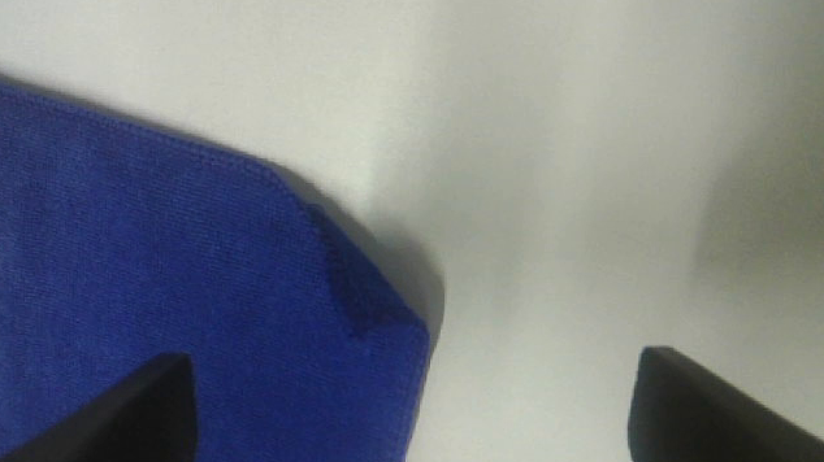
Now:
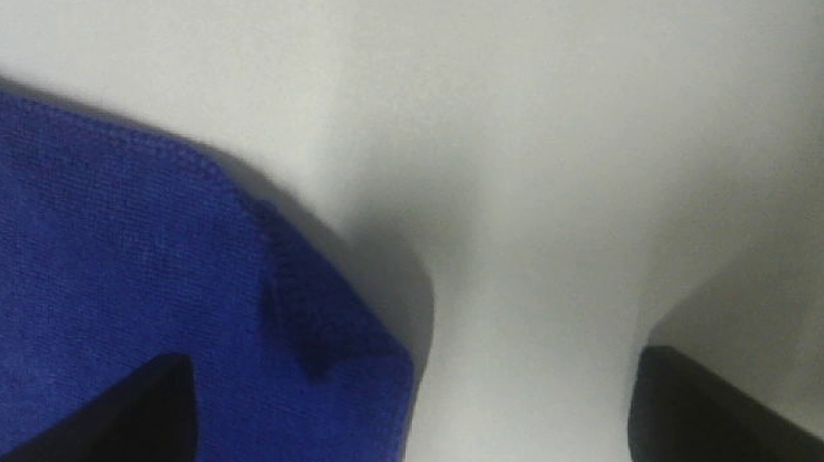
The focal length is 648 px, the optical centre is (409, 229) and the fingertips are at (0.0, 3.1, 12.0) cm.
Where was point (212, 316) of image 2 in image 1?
[264, 299]
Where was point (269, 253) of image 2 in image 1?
[320, 243]
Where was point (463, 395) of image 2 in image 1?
[470, 362]
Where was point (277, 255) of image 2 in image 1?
[326, 244]
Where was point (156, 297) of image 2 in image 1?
[219, 284]
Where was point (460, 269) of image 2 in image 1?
[470, 259]
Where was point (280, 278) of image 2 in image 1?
[329, 262]
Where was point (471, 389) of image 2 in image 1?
[476, 358]
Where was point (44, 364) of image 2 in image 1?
[115, 343]
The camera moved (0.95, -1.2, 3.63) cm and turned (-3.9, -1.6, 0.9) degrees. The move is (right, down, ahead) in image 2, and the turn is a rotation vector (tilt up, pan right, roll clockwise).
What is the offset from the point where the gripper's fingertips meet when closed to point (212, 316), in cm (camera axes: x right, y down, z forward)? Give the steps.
In image 1: (264, 299)
Lens distortion: small
Without the rotation = (264, 299) rotated by (3.9, 1.6, -0.9) degrees = (284, 256)
Parallax in x = 284 − 212 = 72 px
Pixels from centre = 284 − 409 = -125 px
Depth = (focal length × move right − pixels from centre × move ahead) ÷ parallax = (648 × 0.95 − (-125) × 3.63) ÷ 72 = (615.6 − (-453.75)) ÷ 72 = 1069.35 ÷ 72 = 14.9 cm
Right of the camera = (x − centre x) × depth ÷ focal length = (212 − 409) × 14.9 ÷ 648 = -4.5 cm
Down from the camera = (y − centre y) × depth ÷ focal length = (316 − 229) × 14.9 ÷ 648 = 2.0 cm
Offset = (right, down, depth) − fingertips = (-4.5, 2.0, 14.9) − (0.0, 3.1, 12.0) = (-4.5, -1.1, 2.9) cm
Between the fingers? no
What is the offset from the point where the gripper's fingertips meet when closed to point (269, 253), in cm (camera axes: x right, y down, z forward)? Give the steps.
In image 1: (320, 243)
Lens distortion: small
Without the rotation = (320, 243) rotated by (3.9, 1.6, -0.9) degrees = (338, 200)
Parallax in x = 338 − 269 = 69 px
Pixels from centre = 338 − 409 = -71 px
Depth = (focal length × move right − pixels from centre × move ahead) ÷ parallax = (648 × 0.95 − (-71) × 3.63) ÷ 69 = (615.6 − (-257.73)) ÷ 69 = 873.33 ÷ 69 = 12.7 cm
Right of the camera = (x − centre x) × depth ÷ focal length = (269 − 409) × 12.7 ÷ 648 = -2.7 cm
Down from the camera = (y − centre y) × depth ÷ focal length = (253 − 229) × 12.7 ÷ 648 = 0.5 cm
Offset = (right, down, depth) − fingertips = (-2.7, 0.5, 12.7) − (0.0, 3.1, 12.0) = (-2.7, -2.6, 0.7) cm
Between the fingers? no
